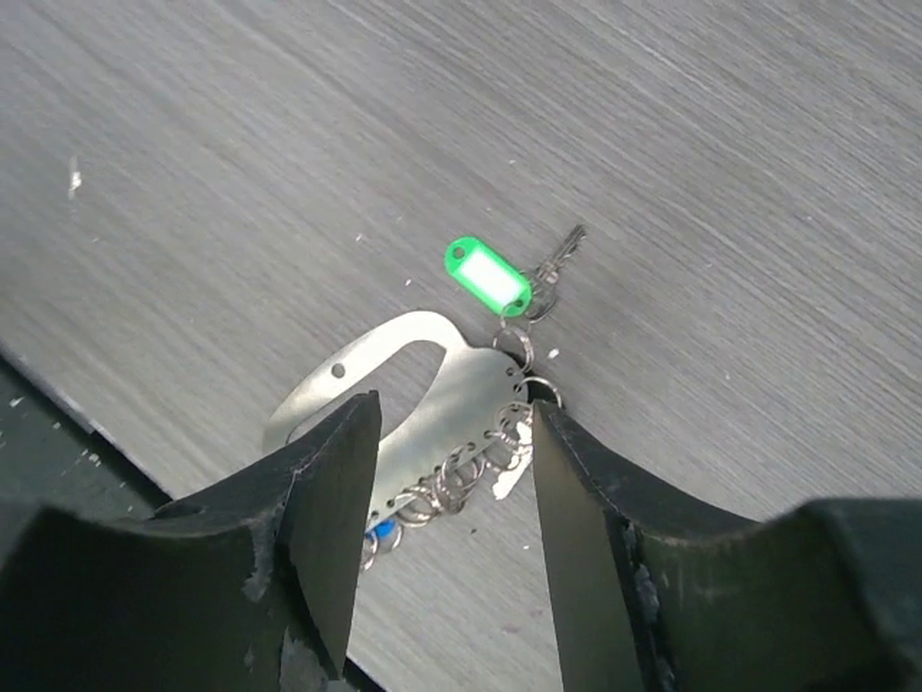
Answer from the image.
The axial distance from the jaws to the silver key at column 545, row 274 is 12 cm.
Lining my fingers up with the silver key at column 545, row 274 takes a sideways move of 4 cm to the right.
